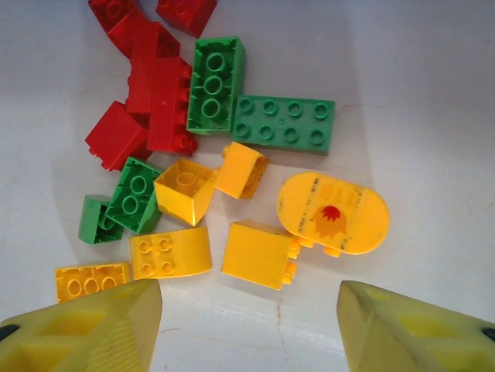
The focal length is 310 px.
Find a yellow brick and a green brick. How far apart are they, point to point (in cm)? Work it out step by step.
Yellow brick: pixel (174, 253), depth ≈ 21.0 cm
Green brick: pixel (217, 80), depth ≈ 20.8 cm
Gap in the image plane ≈ 12.2 cm
Depth gap = 21.0 - 20.8 = 0.2 cm
Total distance = √(gap in the image plane² + depth gap²) = √(12.2² + 0.2²) = 12.2 cm
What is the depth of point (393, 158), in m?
0.192
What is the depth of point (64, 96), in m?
0.268
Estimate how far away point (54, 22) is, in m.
0.275
